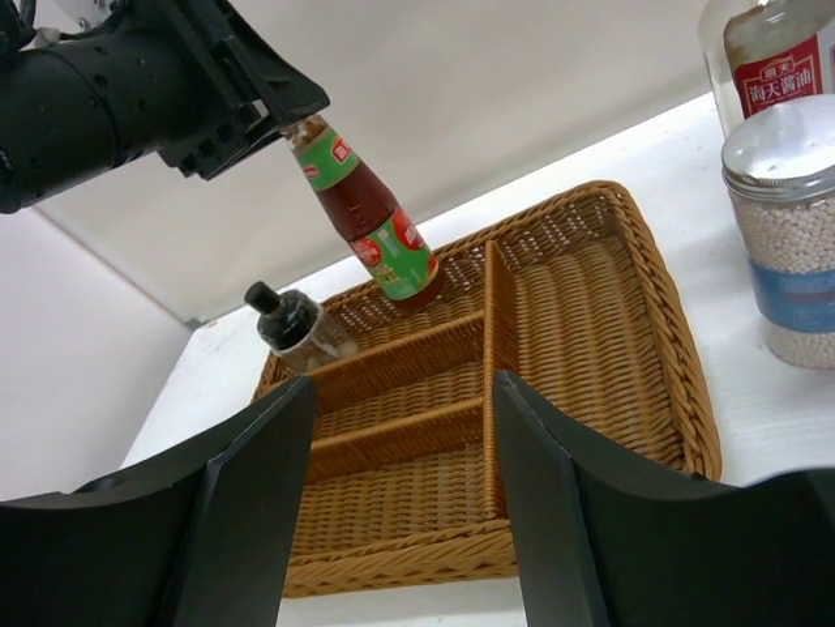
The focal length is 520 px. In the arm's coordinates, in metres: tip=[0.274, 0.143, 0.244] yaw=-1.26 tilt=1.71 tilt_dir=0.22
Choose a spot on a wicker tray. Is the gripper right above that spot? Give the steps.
Wicker tray: pixel (561, 297)
Going straight down, the gripper lands at: (650, 621)
Gap right in the image ≈ 0.014 m (measured in the arm's xy plane; from this camera angle, the point appears left of the landing spot)
Gap up in the image ≈ 0.252 m
Image right, in the arm's axes = (cos(yaw), sin(yaw)) = (cos(-1.26), sin(-1.26)) = (0.306, -0.952)
Image up, in the arm's axes = (-sin(yaw), cos(yaw)) = (0.952, 0.306)
Move = gap right × image right + gap up × image up = 0.014 × (0.306, -0.952) + 0.252 × (0.952, 0.306) = (0.244, 0.064) m
Goal = tip + move = (0.274, 0.143) + (0.244, 0.064) = (0.518, 0.207) m
Distance to move = √(0.244² + 0.064²) = 0.252 m
Lined up (within 0.02 m)? 0.252 ≥ 0.02, so no
